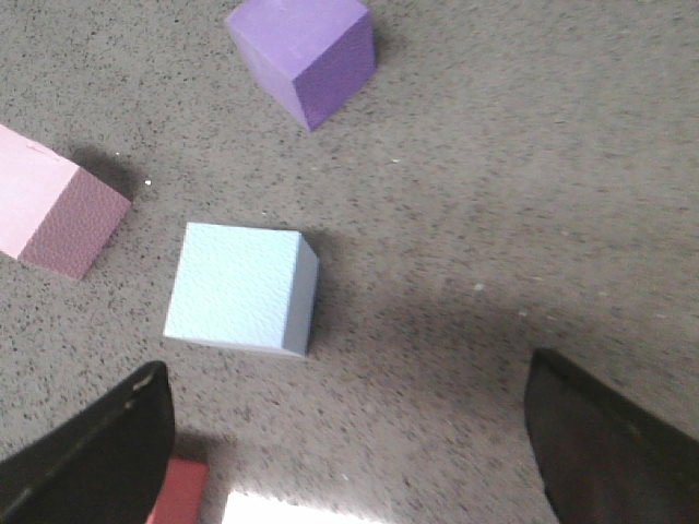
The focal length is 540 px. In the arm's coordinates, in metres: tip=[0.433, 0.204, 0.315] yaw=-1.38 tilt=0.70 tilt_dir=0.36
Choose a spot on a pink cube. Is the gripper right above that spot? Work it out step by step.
Pink cube: at (59, 213)
Where the gripper would land: (407, 417)
Error right in the picture ≈ -0.181 m
Error up in the picture ≈ 0.109 m
Picture right, in the arm's axes = (cos(yaw), sin(yaw)) = (cos(-1.38), sin(-1.38)) = (0.190, -0.982)
Picture up, in the arm's axes = (-sin(yaw), cos(yaw)) = (0.982, 0.190)
Move = error right · picture right + error up · picture up = -0.181 · (0.190, -0.982) + 0.109 · (0.982, 0.190) = (0.073, 0.198) m
Target = tip + move = (0.433, 0.204) + (0.073, 0.198) = (0.506, 0.402) m
Distance to move = √(0.073² + 0.198²) = 0.211 m
Lined up (within 0.02 m)? 0.211 ≥ 0.02, so no
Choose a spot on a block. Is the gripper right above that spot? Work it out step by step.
Block: at (307, 49)
Where the gripper would land: (407, 417)
Error right in the picture ≈ -0.041 m
Error up in the picture ≈ 0.194 m
Picture right, in the arm's axes = (cos(yaw), sin(yaw)) = (cos(-1.38), sin(-1.38)) = (0.190, -0.982)
Picture up, in the arm's axes = (-sin(yaw), cos(yaw)) = (0.982, 0.190)
Move = error right · picture right + error up · picture up = -0.041 · (0.190, -0.982) + 0.194 · (0.982, 0.190) = (0.183, 0.077) m
Target = tip + move = (0.433, 0.204) + (0.183, 0.077) = (0.616, 0.281) m
Distance to move = √(0.183² + 0.077²) = 0.199 m
Lined up (within 0.02 m)? 0.199 ≥ 0.02, so no
